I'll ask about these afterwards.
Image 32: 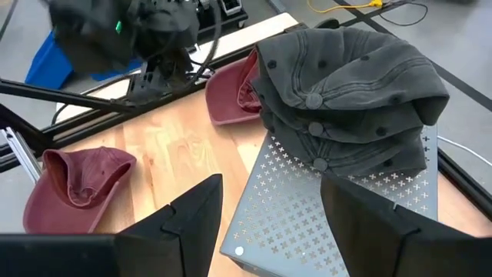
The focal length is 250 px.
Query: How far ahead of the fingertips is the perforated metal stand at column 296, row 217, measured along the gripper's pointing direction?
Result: About 5.8 in.
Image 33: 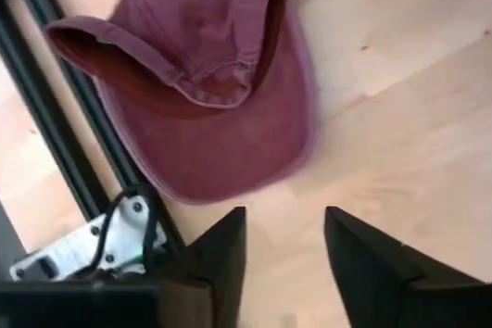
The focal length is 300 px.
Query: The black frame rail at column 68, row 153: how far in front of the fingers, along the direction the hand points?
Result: About 6.9 in.
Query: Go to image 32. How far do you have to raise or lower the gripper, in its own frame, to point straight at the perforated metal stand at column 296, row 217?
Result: Down 5.3 in.
